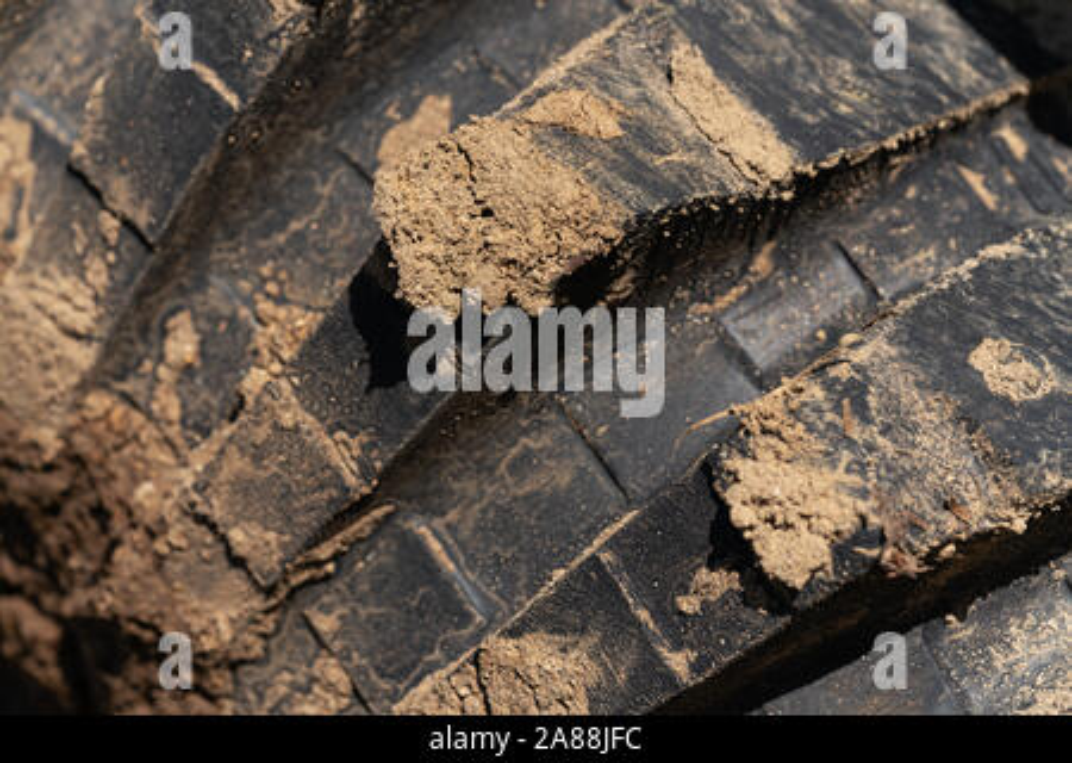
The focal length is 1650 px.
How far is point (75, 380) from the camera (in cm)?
30.2
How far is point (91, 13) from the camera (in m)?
0.317
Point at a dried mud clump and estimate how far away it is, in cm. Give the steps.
Position in the image: (494, 213)
Endpoints: (391, 246), (591, 187)
Span in the image = sqrt((591 - 391)^2 + (246 - 187)^2) = 209 px
Actual span ≈ 3.2 cm
Distance = focal length * actual span / span in the image = 1650 * 3.2 / 209 = 25.3 cm
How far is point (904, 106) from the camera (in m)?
0.279
